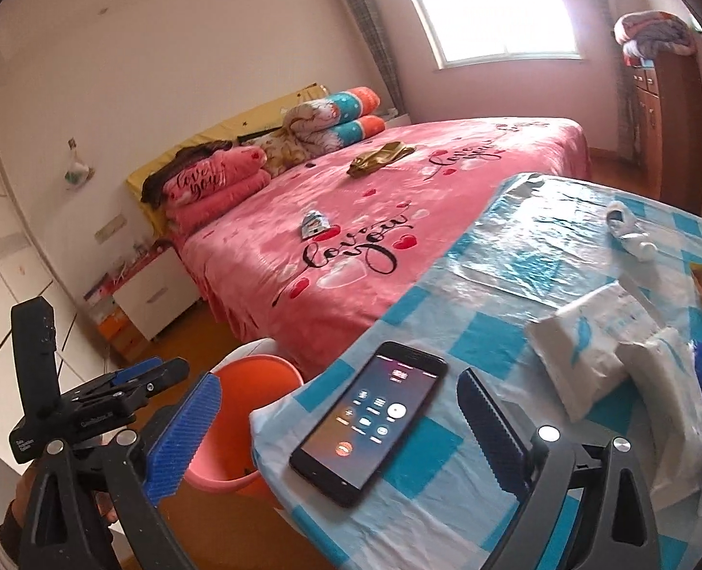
What depth does the camera see the spot at pixel (328, 328) at?
498 mm.
From the camera, how far is the spot at pixel (164, 152)?
1683 mm.
Of the two, the spot at pixel (232, 318) and the spot at pixel (478, 401), which one is farther back?
The spot at pixel (232, 318).
For this image, determine the depth of the spot at pixel (366, 196).
948 mm.
How far back from the lens is the spot at pixel (287, 90)?
2202 mm.
Let me know the depth of the spot at pixel (117, 270).
1586 mm.
In the actual world, the spot at pixel (328, 328) is how far from the spot at pixel (366, 196)?
586 mm.
